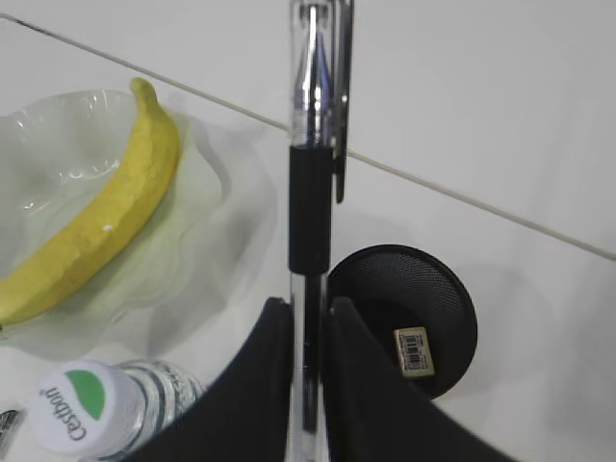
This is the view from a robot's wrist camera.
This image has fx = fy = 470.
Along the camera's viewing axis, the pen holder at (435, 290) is 28.1 centimeters out.
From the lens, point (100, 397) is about 16.5 centimeters away.
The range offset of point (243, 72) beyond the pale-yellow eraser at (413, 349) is 15.3 centimeters.
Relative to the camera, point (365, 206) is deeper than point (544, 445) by 8.9 centimeters.
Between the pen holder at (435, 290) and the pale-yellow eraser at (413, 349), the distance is 6.3 centimeters.
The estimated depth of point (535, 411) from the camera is 31.6 centimeters.
